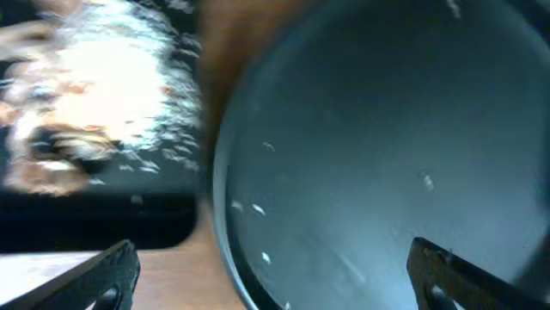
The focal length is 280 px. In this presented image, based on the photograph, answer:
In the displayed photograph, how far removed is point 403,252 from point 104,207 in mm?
262

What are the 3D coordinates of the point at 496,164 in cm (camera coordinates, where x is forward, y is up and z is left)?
(26.3, -0.8, -21.0)

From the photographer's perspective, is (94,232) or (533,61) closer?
(94,232)

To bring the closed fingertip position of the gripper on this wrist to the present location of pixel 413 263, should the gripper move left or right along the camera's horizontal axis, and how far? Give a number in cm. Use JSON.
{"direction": "right", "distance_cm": 4.7}

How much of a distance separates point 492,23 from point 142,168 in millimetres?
315

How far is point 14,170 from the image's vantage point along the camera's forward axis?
0.197 m

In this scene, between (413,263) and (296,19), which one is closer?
(413,263)

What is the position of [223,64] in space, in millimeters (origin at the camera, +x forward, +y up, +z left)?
(211, 69, 40)

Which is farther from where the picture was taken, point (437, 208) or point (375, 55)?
point (437, 208)

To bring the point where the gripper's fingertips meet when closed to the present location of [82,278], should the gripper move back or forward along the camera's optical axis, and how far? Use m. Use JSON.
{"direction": "back", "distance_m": 0.027}

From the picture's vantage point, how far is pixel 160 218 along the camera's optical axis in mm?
218

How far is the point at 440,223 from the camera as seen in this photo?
0.863 ft

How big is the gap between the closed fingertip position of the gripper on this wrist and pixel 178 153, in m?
0.145

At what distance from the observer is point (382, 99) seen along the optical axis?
0.233 m

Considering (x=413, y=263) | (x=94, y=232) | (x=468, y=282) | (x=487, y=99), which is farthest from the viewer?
(x=487, y=99)

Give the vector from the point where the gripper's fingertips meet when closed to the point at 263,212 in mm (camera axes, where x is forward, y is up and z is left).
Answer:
(137, -13, 9)

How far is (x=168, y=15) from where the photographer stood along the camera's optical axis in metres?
0.198

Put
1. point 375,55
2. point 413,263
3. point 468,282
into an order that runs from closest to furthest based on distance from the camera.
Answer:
point 468,282 → point 413,263 → point 375,55

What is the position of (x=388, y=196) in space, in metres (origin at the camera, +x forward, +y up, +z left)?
(0.250, -0.036, -0.101)

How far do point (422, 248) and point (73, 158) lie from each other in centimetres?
22.1

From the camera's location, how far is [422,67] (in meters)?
0.234

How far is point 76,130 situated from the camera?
0.195 meters

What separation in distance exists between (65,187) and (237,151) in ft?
0.386

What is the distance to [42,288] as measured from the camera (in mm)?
63

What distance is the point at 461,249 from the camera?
0.890 feet

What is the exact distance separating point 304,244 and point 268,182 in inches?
2.55

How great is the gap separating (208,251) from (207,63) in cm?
15.1
